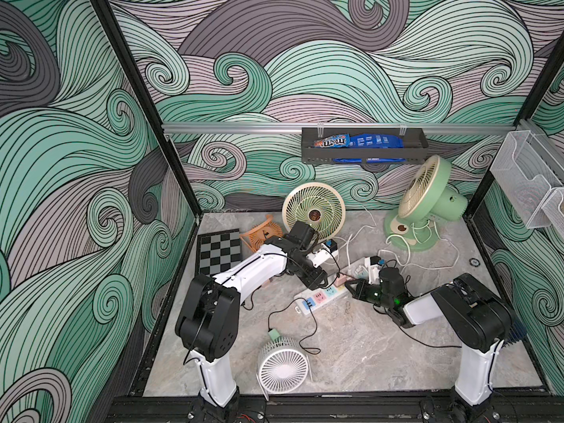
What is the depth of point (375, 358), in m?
0.848
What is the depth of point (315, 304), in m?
0.927
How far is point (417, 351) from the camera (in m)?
0.855
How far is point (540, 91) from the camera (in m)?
0.866
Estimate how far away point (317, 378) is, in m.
0.807
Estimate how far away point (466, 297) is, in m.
0.593
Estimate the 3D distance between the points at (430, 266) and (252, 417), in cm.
74.6
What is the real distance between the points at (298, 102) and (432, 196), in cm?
52.0
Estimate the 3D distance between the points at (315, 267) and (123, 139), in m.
0.659
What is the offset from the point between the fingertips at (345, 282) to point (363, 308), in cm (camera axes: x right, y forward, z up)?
5.5, -2.4, -8.0
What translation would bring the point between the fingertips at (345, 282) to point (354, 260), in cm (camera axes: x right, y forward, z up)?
3.6, 7.1, 6.8
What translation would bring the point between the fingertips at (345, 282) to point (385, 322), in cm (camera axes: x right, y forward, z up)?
11.9, -5.6, -11.7
